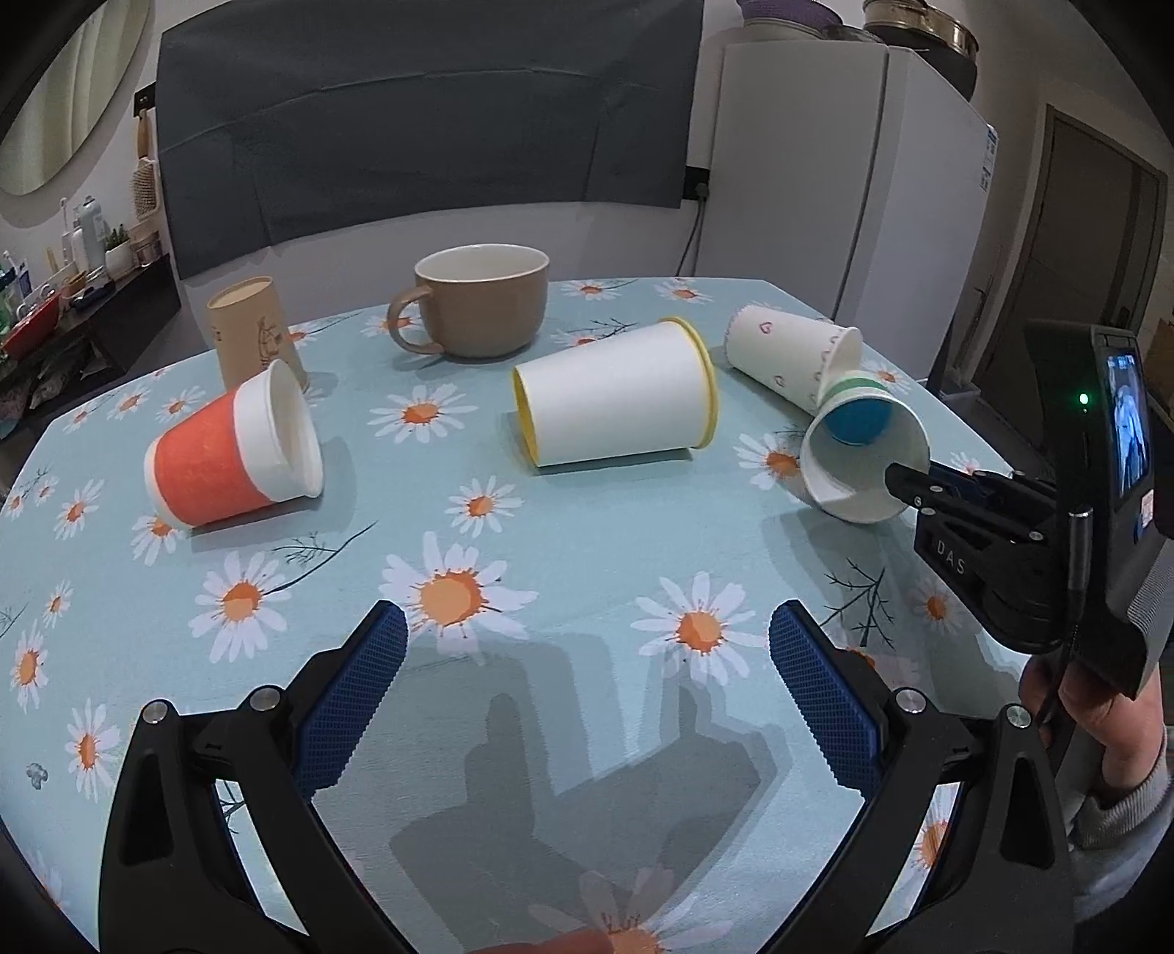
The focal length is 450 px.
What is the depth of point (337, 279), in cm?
77.2
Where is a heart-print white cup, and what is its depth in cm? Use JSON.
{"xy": [793, 353], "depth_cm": 26.5}
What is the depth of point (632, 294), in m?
0.448
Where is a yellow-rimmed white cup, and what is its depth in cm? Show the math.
Pixel: (617, 393)
Edge pixels: (608, 337), (625, 458)
Size in the image = √((625 - 608)² + (458 - 337)²) = 122 px
Real size ≈ 6.2 cm
Distance from the camera = focal length · real size / size in the image = 450 · 6.2 / 122 = 22.9 cm
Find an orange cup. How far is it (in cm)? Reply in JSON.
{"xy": [235, 456], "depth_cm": 15.7}
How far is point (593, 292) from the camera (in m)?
0.444
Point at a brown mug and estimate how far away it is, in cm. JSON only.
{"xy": [478, 309], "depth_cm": 27.8}
